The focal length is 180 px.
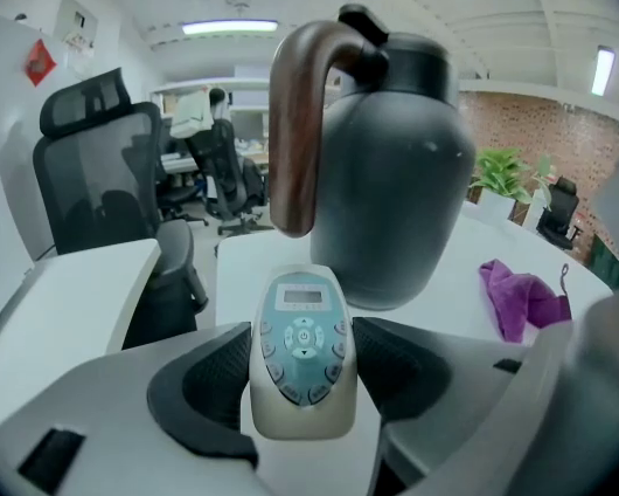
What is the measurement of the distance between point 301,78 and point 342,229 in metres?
0.10

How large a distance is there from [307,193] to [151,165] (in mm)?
623

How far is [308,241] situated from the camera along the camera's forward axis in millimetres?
263

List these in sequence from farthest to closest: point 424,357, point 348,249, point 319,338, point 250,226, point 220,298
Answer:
1. point 250,226
2. point 220,298
3. point 348,249
4. point 319,338
5. point 424,357

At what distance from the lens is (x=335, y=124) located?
0.329ft

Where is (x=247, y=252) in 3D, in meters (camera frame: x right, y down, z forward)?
(-0.086, 0.006, 0.236)

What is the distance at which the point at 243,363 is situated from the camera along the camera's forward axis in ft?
0.25

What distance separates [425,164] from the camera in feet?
0.28

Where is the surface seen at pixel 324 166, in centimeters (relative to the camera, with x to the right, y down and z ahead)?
(1.1, -5.8, 11.9)

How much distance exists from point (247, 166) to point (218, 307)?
1209mm

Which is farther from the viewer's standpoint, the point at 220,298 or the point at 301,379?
the point at 220,298

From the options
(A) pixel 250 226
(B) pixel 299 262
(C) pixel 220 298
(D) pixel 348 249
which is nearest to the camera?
(D) pixel 348 249

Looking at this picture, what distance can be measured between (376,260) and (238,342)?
0.10 meters

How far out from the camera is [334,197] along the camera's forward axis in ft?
0.40

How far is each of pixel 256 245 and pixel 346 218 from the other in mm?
164

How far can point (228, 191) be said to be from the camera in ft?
3.75

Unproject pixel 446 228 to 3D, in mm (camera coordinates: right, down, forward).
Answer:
(106, -13, 116)

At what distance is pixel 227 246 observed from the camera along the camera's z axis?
0.799 ft

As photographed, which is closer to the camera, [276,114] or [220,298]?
[276,114]

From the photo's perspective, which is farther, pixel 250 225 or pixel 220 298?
pixel 250 225

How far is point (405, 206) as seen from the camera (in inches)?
3.97

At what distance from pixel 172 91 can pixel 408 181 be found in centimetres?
334.7

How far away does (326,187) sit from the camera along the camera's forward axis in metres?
0.12
